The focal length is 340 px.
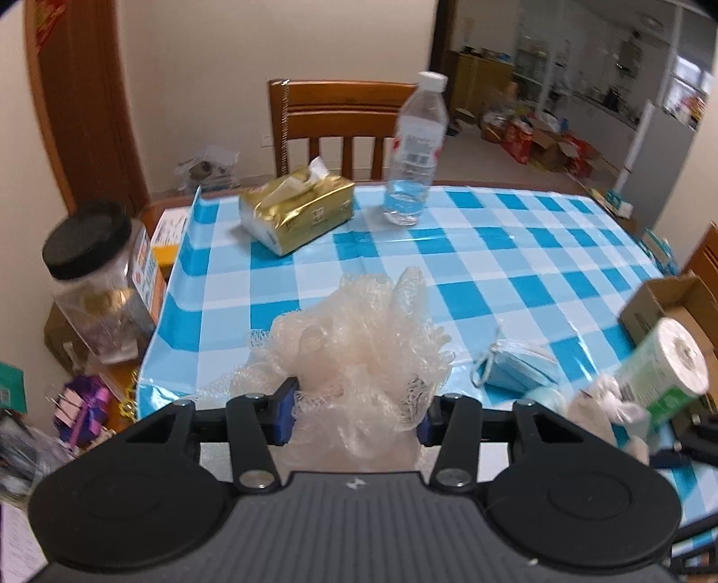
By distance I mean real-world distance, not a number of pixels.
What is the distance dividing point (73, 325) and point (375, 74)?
1.932 m

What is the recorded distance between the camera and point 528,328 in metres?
0.359

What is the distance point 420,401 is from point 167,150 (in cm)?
208.7

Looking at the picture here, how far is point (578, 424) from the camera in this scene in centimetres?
24.9

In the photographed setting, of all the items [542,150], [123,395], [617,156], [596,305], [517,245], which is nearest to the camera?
[123,395]

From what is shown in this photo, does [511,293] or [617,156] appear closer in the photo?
[511,293]

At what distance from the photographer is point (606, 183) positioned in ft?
8.965

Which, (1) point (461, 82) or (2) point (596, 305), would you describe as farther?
(1) point (461, 82)

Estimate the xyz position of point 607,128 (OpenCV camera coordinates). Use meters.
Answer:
(3.125, -2.142, 2.868)

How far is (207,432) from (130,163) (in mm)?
2066

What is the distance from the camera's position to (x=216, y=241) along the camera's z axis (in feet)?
1.376

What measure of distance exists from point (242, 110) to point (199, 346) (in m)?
1.750

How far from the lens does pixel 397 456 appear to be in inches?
4.35

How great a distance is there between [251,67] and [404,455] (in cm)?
192.2

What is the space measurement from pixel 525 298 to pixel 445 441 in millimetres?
378

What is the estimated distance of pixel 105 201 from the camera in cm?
23.8

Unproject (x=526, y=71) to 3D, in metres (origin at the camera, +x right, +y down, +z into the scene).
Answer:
(2.004, -2.704, 2.867)

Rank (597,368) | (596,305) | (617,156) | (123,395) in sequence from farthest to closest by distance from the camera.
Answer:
(617,156)
(596,305)
(597,368)
(123,395)

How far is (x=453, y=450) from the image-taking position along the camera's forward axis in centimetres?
6.8

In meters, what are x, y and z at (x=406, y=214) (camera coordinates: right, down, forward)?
(0.071, -0.122, 0.458)

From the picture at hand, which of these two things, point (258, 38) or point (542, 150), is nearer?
point (258, 38)

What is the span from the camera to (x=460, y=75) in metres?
2.841

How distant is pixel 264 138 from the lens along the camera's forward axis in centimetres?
173.7
